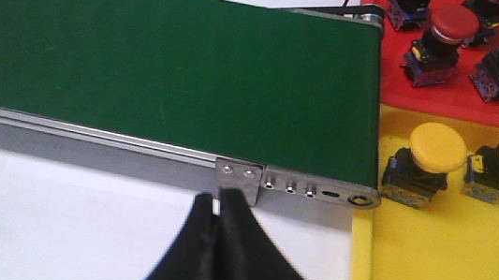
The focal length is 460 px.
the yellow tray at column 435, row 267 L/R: Right.
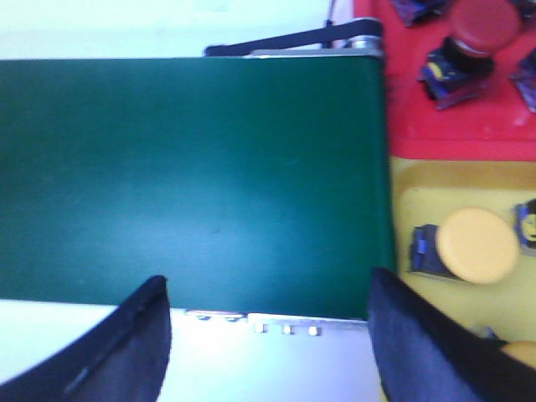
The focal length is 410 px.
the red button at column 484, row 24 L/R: Right.
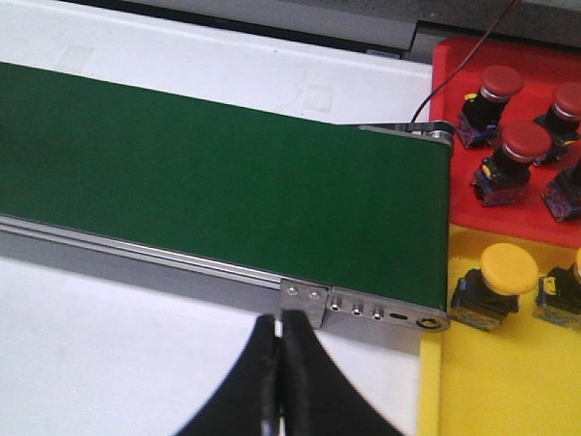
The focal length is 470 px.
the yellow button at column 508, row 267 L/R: Right.
